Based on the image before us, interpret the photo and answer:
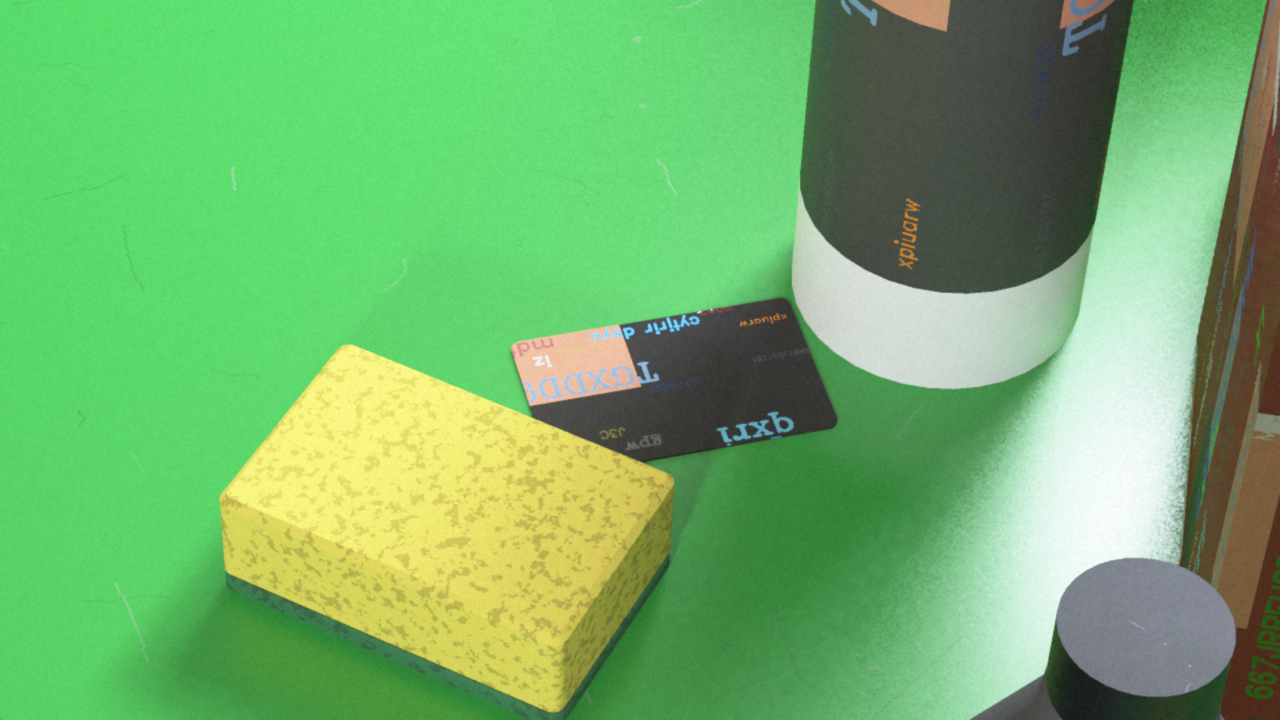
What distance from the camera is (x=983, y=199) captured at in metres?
1.01

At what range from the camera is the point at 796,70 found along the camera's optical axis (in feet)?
3.82

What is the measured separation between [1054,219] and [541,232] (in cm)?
16.7

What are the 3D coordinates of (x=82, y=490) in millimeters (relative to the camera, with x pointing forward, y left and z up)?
(1032, 158, -37)

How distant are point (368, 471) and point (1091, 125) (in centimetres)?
22.3

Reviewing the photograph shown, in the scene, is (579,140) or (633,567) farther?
(579,140)

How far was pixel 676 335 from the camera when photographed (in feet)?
3.54

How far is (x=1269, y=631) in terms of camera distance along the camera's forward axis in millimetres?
885

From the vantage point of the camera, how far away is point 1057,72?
985 millimetres

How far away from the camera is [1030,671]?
3.274 ft

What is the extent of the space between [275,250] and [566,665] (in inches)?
7.91

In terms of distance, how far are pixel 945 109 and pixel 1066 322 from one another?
0.369 feet

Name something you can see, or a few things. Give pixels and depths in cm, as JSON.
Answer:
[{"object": "sponge", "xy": [448, 533], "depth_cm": 97.5}]

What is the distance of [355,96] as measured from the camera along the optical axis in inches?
45.21

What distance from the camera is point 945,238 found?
40.35 inches

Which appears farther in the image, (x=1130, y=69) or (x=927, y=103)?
(x=1130, y=69)

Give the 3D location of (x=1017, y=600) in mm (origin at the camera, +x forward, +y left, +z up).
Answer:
(1015, -105, -67)

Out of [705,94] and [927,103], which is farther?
[705,94]
